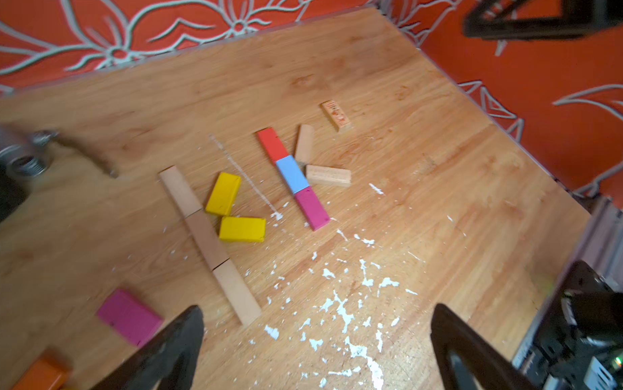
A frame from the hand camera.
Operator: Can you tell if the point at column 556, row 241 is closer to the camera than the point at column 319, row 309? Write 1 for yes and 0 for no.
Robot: 0
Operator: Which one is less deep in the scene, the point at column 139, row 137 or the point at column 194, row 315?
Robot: The point at column 194, row 315
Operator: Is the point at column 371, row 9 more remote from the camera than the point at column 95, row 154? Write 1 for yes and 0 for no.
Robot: 1
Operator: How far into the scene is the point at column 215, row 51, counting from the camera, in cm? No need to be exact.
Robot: Around 45 cm
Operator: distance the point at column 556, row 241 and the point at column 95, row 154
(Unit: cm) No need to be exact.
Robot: Around 78 cm
